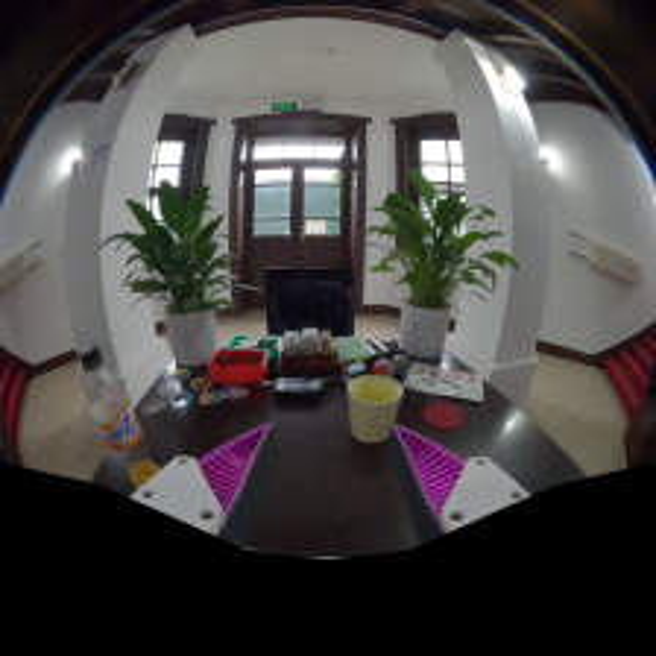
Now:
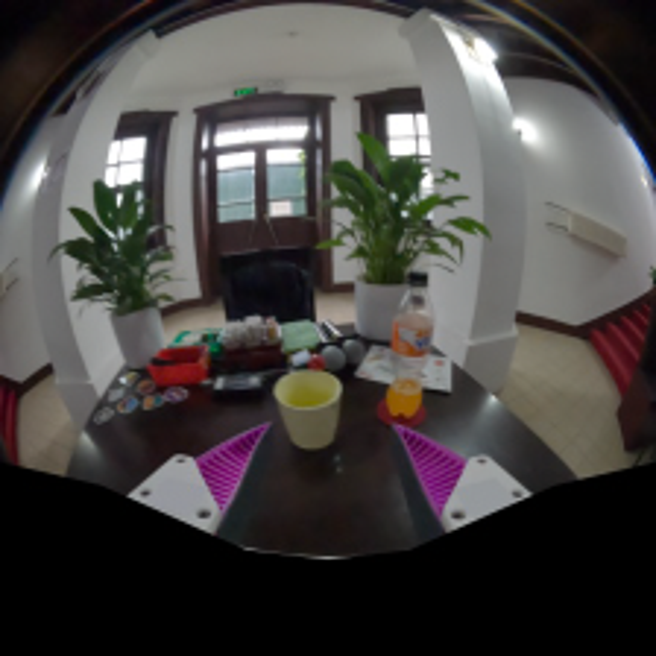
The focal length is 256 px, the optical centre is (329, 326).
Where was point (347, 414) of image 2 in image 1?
[397, 416]
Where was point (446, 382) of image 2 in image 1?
[479, 394]
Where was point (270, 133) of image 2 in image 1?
[308, 151]
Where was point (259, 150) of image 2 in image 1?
[296, 168]
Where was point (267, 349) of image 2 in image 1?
[323, 359]
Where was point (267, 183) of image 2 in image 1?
[303, 201]
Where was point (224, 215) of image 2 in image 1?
[259, 229]
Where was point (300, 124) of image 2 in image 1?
[336, 144]
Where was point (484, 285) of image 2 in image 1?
[510, 313]
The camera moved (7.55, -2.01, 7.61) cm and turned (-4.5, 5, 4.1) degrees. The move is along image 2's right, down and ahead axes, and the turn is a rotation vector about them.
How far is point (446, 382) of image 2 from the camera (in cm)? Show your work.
In image 1: (479, 394)
Lens distortion: too large to triangulate
Depth ≈ 49.2 cm
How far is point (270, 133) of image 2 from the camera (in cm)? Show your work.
In image 1: (308, 151)
Lens distortion: too large to triangulate
Depth ≈ 292.3 cm
